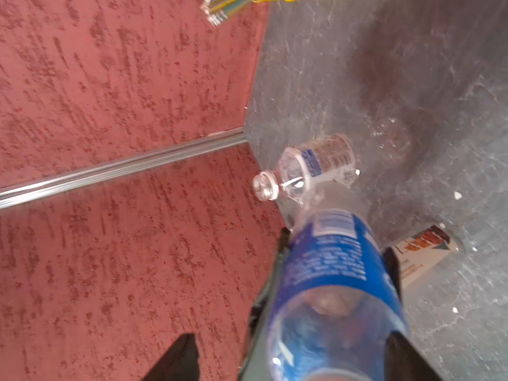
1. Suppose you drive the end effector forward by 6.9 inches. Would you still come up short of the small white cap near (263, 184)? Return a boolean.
true
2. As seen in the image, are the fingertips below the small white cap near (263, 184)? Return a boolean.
true
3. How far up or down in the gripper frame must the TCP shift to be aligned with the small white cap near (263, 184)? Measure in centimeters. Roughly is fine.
5 centimeters down
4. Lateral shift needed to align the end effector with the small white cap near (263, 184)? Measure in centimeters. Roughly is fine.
3 centimeters to the left
